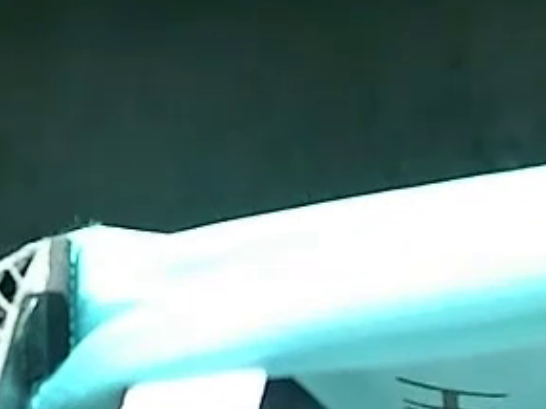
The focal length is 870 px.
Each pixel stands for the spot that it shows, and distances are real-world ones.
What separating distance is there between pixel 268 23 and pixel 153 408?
1.235ft

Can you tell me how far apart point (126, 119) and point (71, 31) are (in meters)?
0.064

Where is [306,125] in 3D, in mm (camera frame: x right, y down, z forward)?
(16, -39, 429)

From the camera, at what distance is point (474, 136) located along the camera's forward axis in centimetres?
42.6

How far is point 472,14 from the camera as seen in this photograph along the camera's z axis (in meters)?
0.454

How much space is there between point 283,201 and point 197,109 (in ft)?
0.215

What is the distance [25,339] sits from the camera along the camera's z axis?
110 mm

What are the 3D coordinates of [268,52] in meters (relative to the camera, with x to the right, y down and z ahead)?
(-0.002, -0.078, 0.446)

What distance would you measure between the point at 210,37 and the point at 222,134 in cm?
5.8

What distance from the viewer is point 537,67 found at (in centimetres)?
44.1

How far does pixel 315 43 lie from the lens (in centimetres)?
44.8

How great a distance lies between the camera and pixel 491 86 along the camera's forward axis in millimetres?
437

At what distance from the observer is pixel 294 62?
44.4 centimetres

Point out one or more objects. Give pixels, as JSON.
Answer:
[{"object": "teal shirt", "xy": [474, 257]}]

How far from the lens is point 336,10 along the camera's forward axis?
17.94 inches
